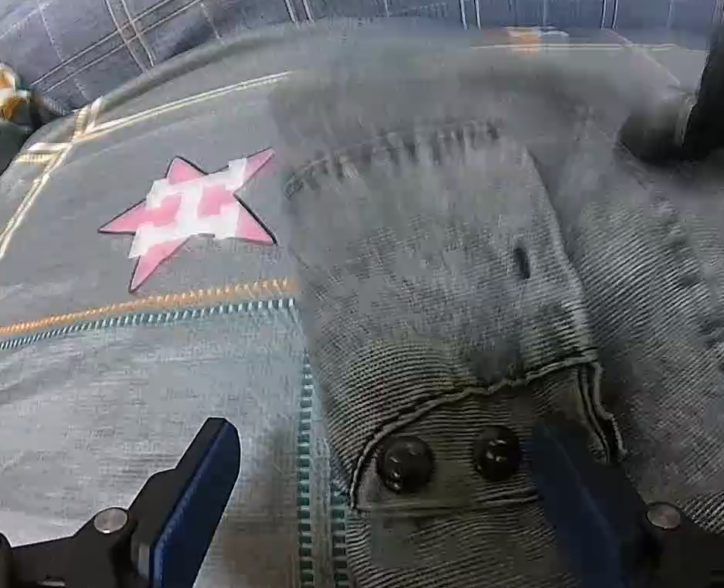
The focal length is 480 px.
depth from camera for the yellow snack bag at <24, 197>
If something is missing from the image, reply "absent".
absent
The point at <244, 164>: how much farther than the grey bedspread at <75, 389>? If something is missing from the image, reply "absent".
roughly 7.4 cm
